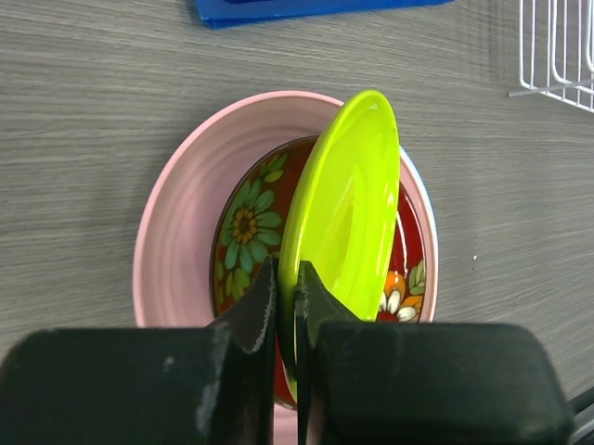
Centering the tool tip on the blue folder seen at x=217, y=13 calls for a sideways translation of 4.1 cm to the left.
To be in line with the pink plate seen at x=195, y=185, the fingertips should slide 5.4 cm to the left.
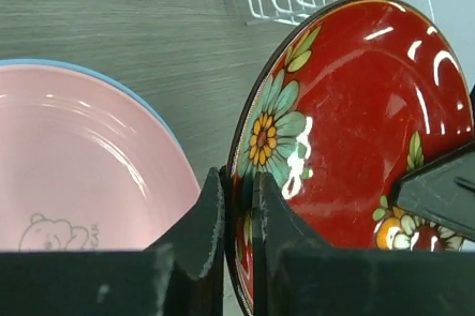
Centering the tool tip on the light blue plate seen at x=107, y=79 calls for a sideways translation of 8.5 cm to the left.
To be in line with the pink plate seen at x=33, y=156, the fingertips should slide 11.7 cm to the left.
